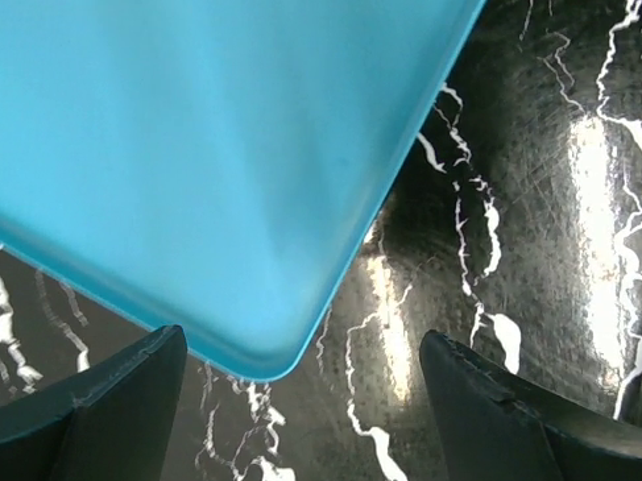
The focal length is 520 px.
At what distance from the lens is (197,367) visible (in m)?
0.230

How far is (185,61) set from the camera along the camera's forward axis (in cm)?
18.6

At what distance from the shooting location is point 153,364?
11.6cm

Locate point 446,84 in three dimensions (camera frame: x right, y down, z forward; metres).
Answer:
(0.040, -0.050, 0.168)

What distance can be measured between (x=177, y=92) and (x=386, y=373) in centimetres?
13.5

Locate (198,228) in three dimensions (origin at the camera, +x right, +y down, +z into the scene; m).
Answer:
(-0.049, -0.005, 0.205)

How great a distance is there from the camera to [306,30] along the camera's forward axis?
6.79 inches

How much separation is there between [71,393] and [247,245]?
0.117m

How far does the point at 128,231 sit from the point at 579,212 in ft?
0.562

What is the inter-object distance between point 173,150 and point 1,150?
83mm

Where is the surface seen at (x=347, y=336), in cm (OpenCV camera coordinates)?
(1.1, 3.9, 20.5)

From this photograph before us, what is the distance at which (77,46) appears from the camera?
0.641ft

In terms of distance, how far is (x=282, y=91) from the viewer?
18.1cm

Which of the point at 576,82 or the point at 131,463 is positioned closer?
the point at 131,463

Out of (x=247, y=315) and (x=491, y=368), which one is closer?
(x=491, y=368)

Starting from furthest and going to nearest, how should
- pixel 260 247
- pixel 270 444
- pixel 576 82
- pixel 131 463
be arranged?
pixel 270 444 > pixel 260 247 > pixel 576 82 > pixel 131 463

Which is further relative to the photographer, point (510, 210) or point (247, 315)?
point (247, 315)

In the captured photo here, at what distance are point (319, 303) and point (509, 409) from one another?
0.393 feet

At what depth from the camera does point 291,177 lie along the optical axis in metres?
0.189

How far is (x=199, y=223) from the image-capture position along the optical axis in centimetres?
20.5

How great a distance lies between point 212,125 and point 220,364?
0.315 ft

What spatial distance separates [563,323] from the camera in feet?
0.597

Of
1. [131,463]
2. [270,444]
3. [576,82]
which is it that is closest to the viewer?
[131,463]
